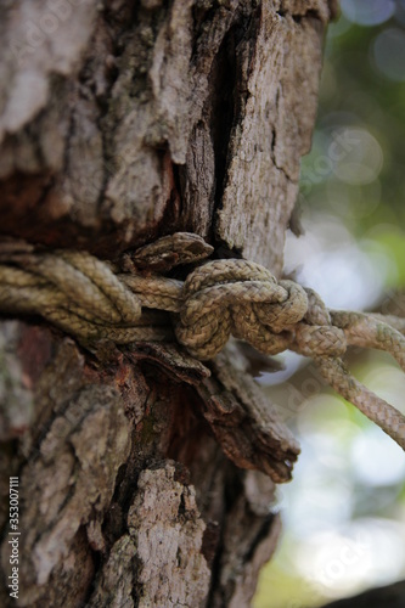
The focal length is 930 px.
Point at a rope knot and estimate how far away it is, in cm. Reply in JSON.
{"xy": [238, 308], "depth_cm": 26.9}
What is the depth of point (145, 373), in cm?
26.9
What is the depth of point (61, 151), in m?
0.220
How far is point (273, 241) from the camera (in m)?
0.303
